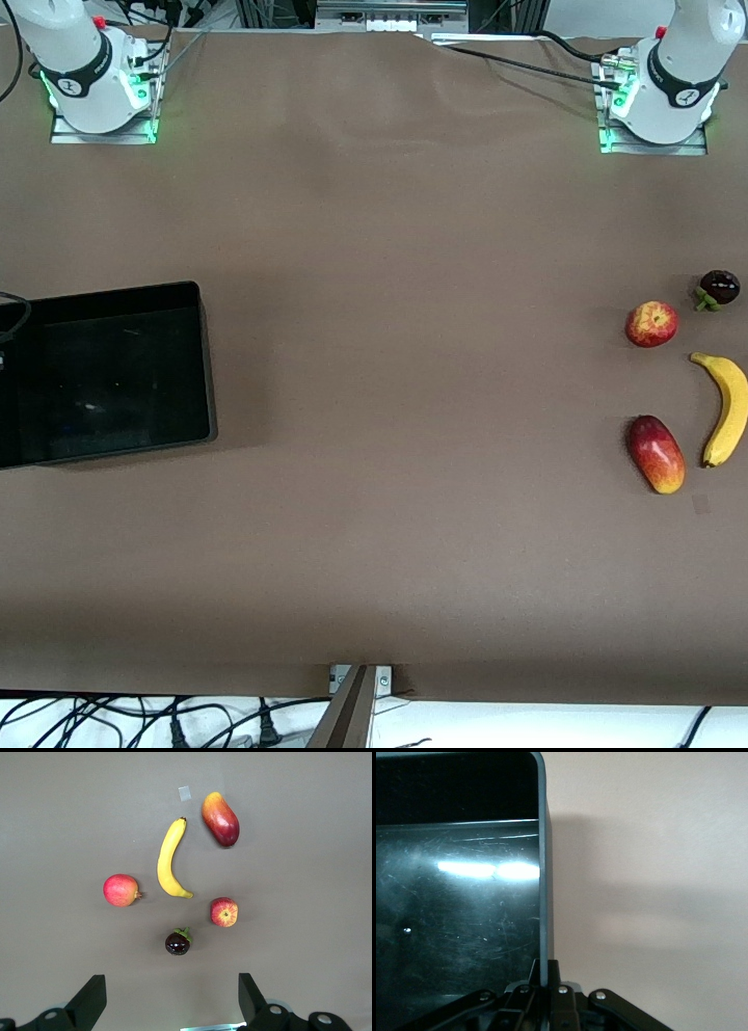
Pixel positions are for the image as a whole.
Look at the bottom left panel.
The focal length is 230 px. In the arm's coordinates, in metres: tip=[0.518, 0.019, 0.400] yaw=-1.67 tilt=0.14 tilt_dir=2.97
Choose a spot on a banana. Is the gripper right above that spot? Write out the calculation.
Banana: at (169, 859)
Going straight down, the gripper lands at: (185, 881)
Error right in the image: about -0.032 m
Error up in the image: about 0.058 m
Image right, in the arm's axes = (cos(yaw), sin(yaw)) = (cos(-1.67), sin(-1.67)) = (-0.099, -0.995)
Image up, in the arm's axes = (-sin(yaw), cos(yaw)) = (0.995, -0.099)
Move = error right * image right + error up * image up = -0.032 * (-0.099, -0.995) + 0.058 * (0.995, -0.099) = (0.061, 0.026) m
Goal = tip + move = (0.518, 0.019) + (0.061, 0.026) = (0.579, 0.045) m
Length of the move = sqrt(0.061^2 + 0.026^2) = 0.066 m
Lined up (within 0.02 m)? 0.066 >= 0.02, so no
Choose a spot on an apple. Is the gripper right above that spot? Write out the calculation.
Apple: at (223, 912)
Going straight down, the gripper lands at: (185, 881)
Error right in the image: about 0.087 m
Error up in the image: about -0.061 m
Image right, in the arm's axes = (cos(yaw), sin(yaw)) = (cos(-1.67), sin(-1.67)) = (-0.099, -0.995)
Image up, in the arm's axes = (-sin(yaw), cos(yaw)) = (0.995, -0.099)
Move = error right * image right + error up * image up = 0.087 * (-0.099, -0.995) + (-0.061) * (0.995, -0.099) = (-0.069, -0.081) m
Goal = tip + move = (0.518, 0.019) + (-0.069, -0.081) = (0.449, -0.062) m
Length of the move = sqrt((-0.069)^2 + (-0.081)^2) = 0.106 m
Lined up (within 0.02 m)? 0.106 >= 0.02, so no
